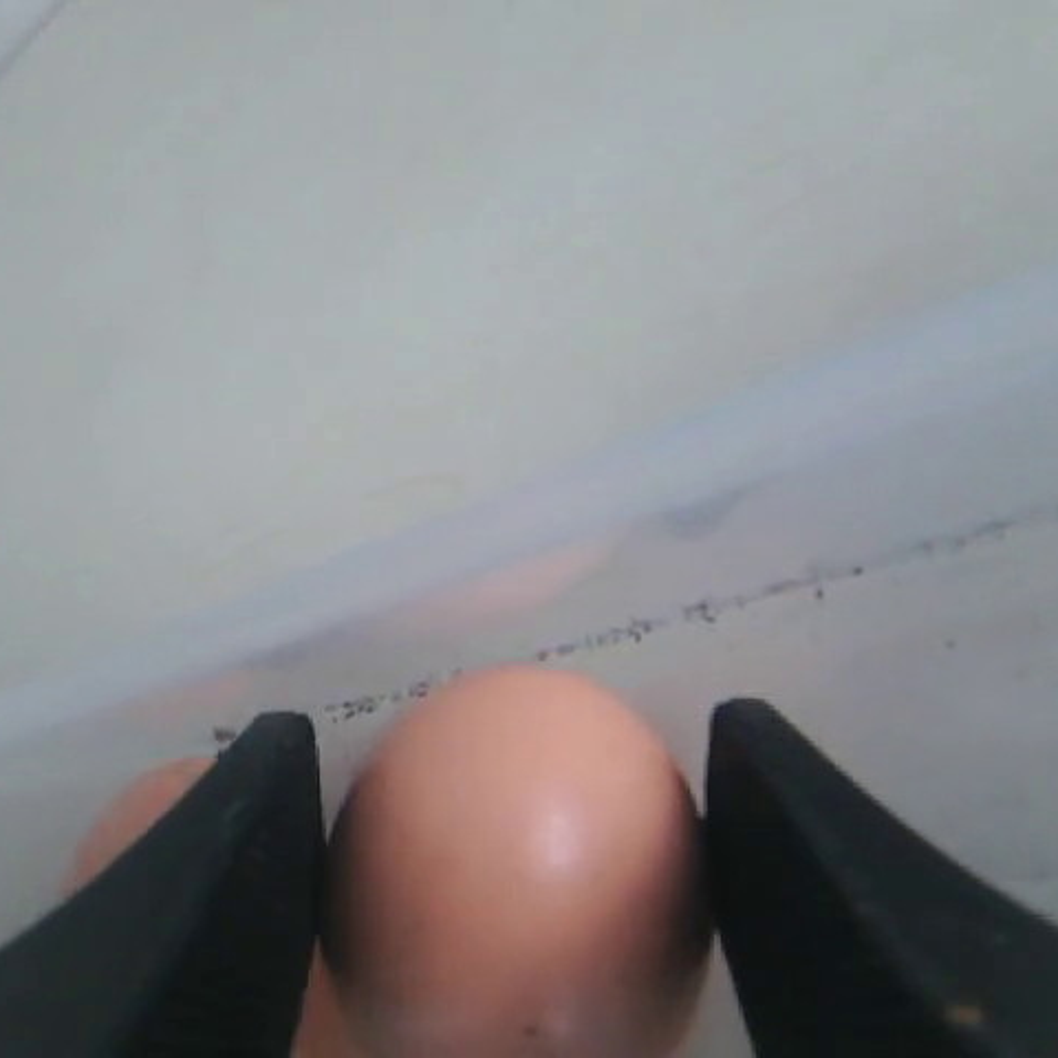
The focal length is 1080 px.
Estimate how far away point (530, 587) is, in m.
0.166
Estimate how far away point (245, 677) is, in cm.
20.2
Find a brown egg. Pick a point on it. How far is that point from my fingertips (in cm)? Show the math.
Where the fingertips would meet: pixel (510, 789), depth ≈ 12.0 cm
Brown egg: pixel (516, 902), depth ≈ 9.6 cm
Forward = object depth - fingertip depth = 9.6 - 12.0 = -2.4 cm
Right of the fingertips ≈ 0.0 cm
Down from the fingertips ≈ 0.3 cm
Total distance = √(forward² + right² + down²) = √((-2.4)² + 0.0² + 0.3²) = 2.4 cm
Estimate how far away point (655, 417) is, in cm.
15.4
